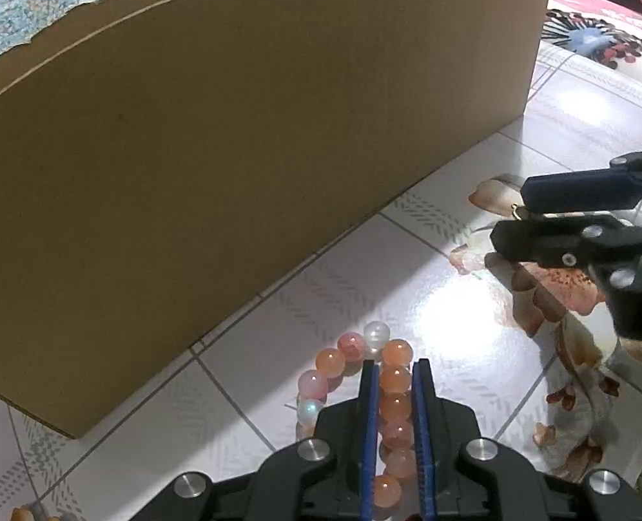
Question: Tell me the distance from the camera to the spot at pixel (x=71, y=444). In cm, please.
Answer: 12.4 cm

Question: I'm trying to tell which is farther from the camera, the spot at pixel (x=514, y=283) or the spot at pixel (x=92, y=303).
Answer: the spot at pixel (x=514, y=283)

Question: I need to know which of the spot at pixel (x=425, y=458) and the spot at pixel (x=410, y=180) is farther from the camera.
Answer: the spot at pixel (x=410, y=180)

Question: I want the one farther from the camera, the spot at pixel (x=636, y=317) or the spot at pixel (x=473, y=270).
Answer: the spot at pixel (x=473, y=270)

